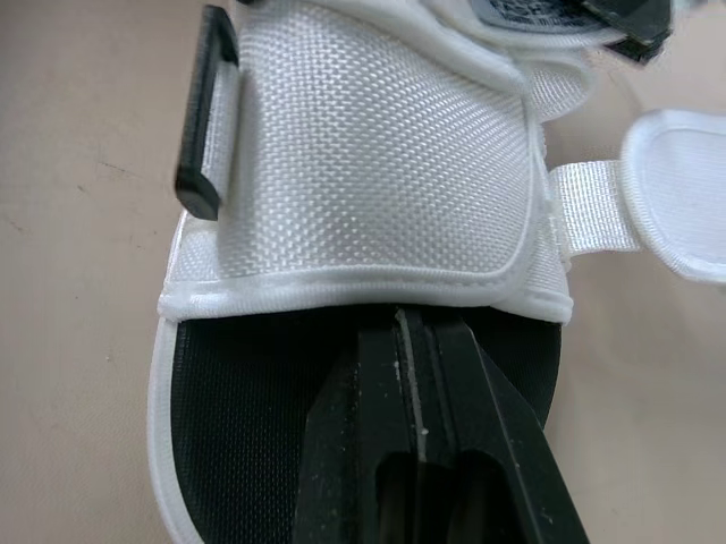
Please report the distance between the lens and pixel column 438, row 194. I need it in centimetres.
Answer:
~8.3 centimetres
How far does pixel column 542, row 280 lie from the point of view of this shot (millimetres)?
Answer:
~105 millimetres
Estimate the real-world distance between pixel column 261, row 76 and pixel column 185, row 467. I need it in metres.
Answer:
~0.073 metres
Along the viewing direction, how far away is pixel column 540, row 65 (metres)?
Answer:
~0.105 metres
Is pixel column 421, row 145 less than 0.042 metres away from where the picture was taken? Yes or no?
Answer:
No
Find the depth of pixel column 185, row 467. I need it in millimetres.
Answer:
~84 millimetres
